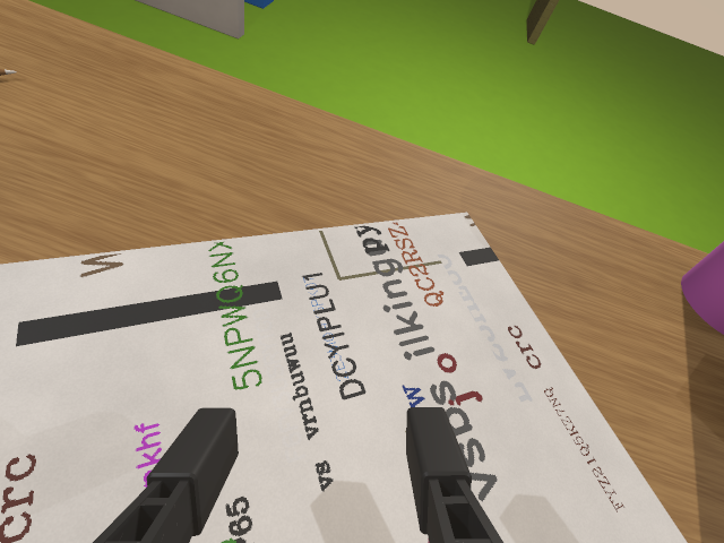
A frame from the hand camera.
(1) Would the spot at (605,141) be more than 0.9 metres from the camera in this shot?
Solution: yes
(2) Measure the straight-line distance from the spot at (406,77) to the spot at (605,141). Report lengths in m. No need to be exact.
Solution: 1.0 metres
(3) Let me know the depth of the spot at (485,141). Report lengths in m. No need to be exact.
Solution: 1.6 metres
(4) Out of the spot at (255,76) and the spot at (406,77), which one is the farther away?
Solution: the spot at (406,77)
(5) Can you tell me whether the spot at (363,473) or the spot at (446,230) is closer to the camera?
Solution: the spot at (363,473)
(6) i need the depth for the spot at (35,114)
Report lengths in m. No need to be exact.
Solution: 0.2 metres
